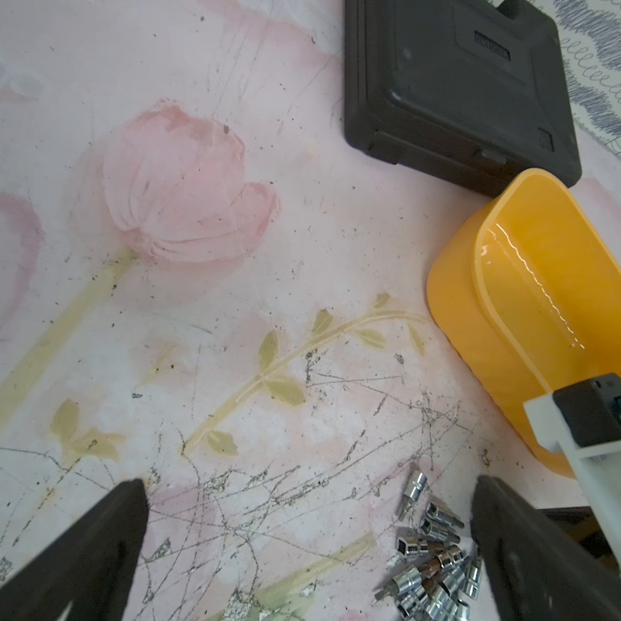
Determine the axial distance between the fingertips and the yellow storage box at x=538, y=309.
Roughly 25.4 cm.
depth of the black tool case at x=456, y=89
Roughly 26.9 cm.
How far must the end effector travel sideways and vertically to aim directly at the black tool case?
Right: 11.3 cm, then up: 10.4 cm.
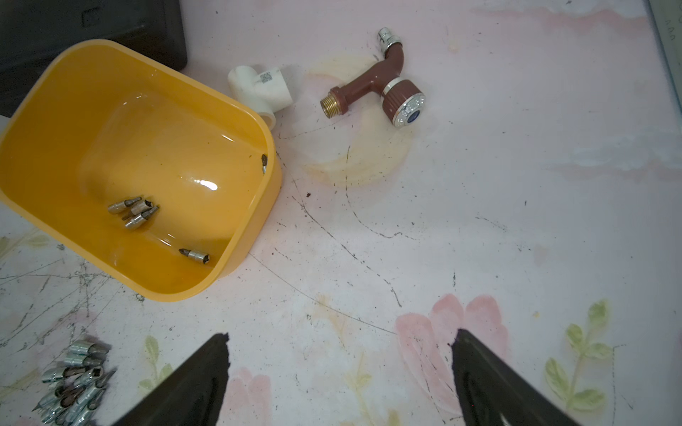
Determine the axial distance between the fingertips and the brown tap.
Roughly 21.6 cm.
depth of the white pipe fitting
Roughly 24.2 cm.
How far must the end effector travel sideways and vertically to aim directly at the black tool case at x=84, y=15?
Left: 25.5 cm, then up: 14.2 cm.
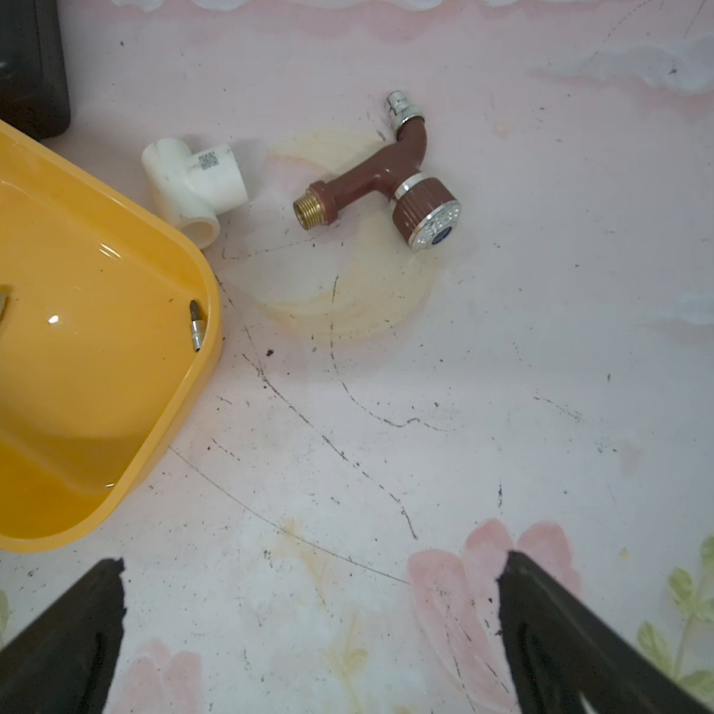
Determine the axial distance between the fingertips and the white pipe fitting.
Roughly 20.2 cm.
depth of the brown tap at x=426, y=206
Roughly 24.5 cm.
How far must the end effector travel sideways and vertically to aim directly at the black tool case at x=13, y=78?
Left: 18.1 cm, then up: 11.7 cm.
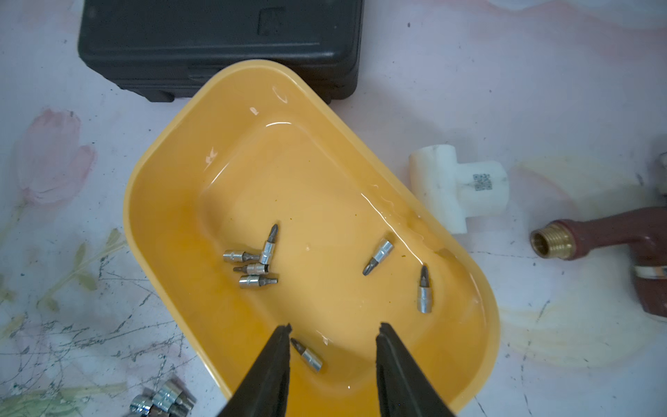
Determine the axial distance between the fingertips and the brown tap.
Roughly 7.1 cm.
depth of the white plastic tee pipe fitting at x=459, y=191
Roughly 15.9 cm.
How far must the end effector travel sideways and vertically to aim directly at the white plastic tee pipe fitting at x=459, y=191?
Right: 8.7 cm, then up: 2.3 cm.
